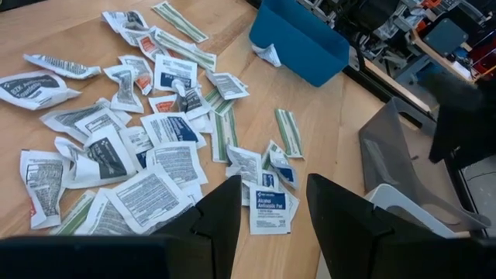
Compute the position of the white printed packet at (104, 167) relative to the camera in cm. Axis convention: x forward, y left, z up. (20.7, 12.1, -2.1)
